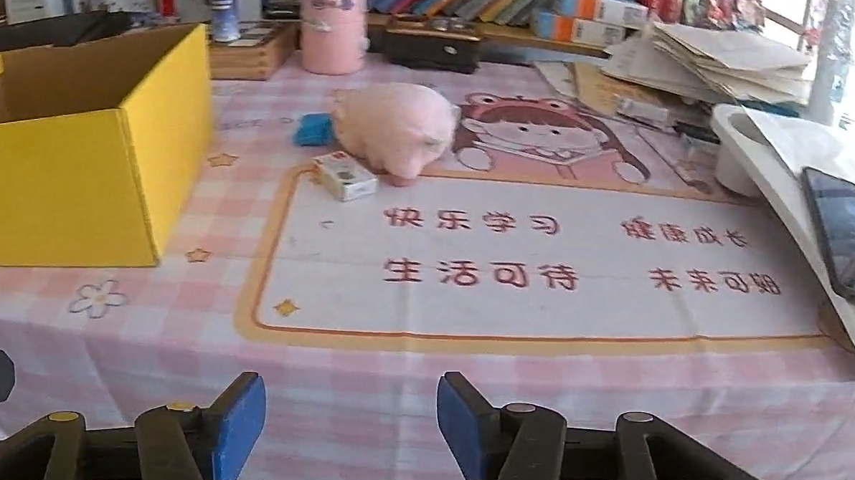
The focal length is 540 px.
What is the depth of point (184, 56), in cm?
39.6
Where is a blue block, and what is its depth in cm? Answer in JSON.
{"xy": [312, 130], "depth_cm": 48.5}
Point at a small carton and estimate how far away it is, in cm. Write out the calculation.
Position in the image: (344, 176)
Opposite edges: (321, 182), (366, 168)
Size in the image = sqrt((366 - 321)^2 + (182 - 168)^2) = 47 px
Physical size ≈ 3.8 cm
Depth = focal length * physical size / size in the image = 540 * 3.8 / 47 = 43.7 cm
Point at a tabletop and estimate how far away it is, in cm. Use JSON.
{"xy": [440, 354], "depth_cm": 29.7}
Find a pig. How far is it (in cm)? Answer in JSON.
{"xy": [397, 128], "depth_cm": 41.2}
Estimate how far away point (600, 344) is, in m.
0.299
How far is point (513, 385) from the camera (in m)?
0.281
